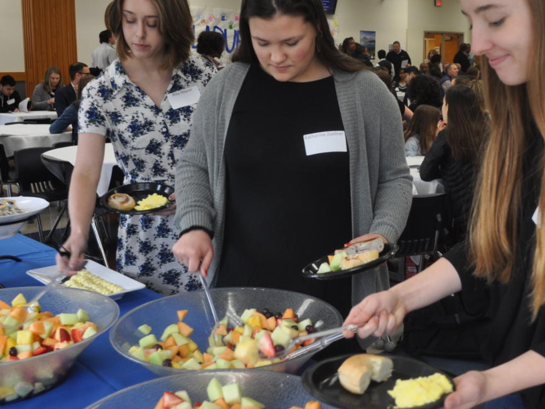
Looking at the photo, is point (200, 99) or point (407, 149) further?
point (407, 149)

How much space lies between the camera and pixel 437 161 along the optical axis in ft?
11.1

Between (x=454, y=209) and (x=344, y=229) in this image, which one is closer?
(x=344, y=229)

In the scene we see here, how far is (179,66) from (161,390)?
1225 mm

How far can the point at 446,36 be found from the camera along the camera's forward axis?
15.5 m

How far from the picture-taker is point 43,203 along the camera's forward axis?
84.6 inches

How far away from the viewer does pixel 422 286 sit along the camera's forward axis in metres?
1.10

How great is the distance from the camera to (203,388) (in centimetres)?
100

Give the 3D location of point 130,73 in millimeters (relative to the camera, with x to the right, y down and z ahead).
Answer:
(-417, -387, 1981)

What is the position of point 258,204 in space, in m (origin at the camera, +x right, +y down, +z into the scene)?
(-0.03, 0.00, 1.58)

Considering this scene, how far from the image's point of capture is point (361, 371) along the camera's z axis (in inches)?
32.1

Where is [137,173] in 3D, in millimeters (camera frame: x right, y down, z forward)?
(-402, -94, 2031)

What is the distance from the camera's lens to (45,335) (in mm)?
1233

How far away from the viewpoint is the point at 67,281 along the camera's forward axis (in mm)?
1722

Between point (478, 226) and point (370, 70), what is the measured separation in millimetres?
802

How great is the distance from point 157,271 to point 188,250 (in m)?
0.57

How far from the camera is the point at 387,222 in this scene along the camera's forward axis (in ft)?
5.09

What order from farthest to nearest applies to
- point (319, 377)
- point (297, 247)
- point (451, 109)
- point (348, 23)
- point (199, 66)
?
point (348, 23)
point (451, 109)
point (199, 66)
point (297, 247)
point (319, 377)

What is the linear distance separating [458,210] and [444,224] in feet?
0.34

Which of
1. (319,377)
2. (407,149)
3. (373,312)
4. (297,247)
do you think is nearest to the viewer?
(319,377)

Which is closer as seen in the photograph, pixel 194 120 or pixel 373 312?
pixel 373 312

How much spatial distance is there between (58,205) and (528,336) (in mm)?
5313

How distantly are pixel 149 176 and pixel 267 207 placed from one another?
578 mm
